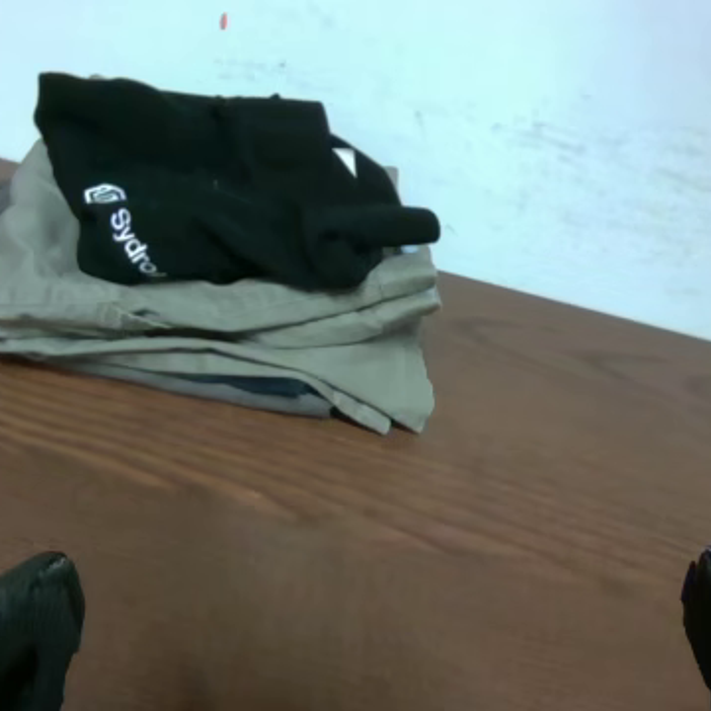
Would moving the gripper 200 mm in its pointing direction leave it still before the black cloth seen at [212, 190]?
Yep.
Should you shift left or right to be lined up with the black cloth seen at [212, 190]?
Left.
